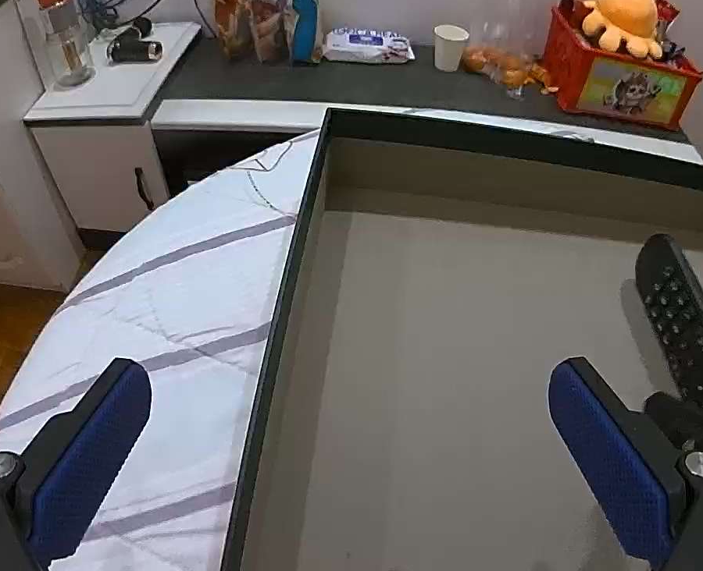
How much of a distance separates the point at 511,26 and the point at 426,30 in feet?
0.683

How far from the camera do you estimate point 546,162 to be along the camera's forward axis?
0.253 meters

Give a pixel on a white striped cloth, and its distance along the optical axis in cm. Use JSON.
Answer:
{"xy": [169, 303], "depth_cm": 23.7}

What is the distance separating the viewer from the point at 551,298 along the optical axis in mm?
245

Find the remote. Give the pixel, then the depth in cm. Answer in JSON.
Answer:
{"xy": [684, 319], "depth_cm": 20.2}

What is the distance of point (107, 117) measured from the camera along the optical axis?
78.6 centimetres

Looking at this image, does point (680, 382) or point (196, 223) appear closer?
point (680, 382)

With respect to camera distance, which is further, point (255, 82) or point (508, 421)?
point (255, 82)

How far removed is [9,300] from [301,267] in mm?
1211

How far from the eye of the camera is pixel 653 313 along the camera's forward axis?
23.1 centimetres

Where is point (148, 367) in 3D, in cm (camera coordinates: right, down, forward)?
(-9.7, 4.1, 21.5)

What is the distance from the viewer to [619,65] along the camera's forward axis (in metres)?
0.788

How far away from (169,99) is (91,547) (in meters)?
0.885

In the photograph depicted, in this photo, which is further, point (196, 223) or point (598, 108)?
point (598, 108)

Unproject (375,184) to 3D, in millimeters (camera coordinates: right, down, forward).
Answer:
(14, -58, 272)

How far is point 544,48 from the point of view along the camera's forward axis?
97.3 cm

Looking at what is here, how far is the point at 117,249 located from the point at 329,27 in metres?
0.940

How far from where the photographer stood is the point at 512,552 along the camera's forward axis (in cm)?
17.1

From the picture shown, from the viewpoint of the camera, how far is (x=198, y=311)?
0.771 ft

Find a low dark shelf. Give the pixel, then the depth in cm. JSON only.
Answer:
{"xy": [357, 85], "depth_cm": 90.6}
